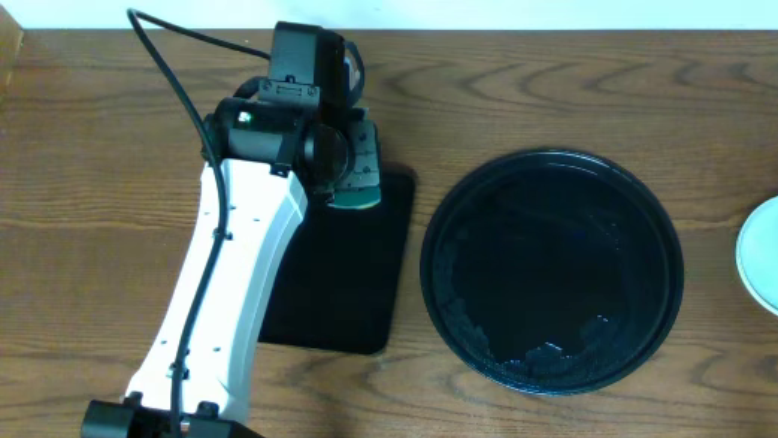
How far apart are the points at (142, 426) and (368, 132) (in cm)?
34.4
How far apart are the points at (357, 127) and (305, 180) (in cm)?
17.5
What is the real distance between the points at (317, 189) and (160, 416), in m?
0.30
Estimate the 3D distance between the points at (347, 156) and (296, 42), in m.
0.12
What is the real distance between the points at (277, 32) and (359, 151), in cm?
15.5
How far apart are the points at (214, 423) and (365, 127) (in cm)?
35.6
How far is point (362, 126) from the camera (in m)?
0.67
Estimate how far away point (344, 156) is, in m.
0.63
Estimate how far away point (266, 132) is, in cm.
49.3
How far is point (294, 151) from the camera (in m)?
0.49
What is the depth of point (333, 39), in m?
0.57
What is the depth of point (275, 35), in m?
0.55
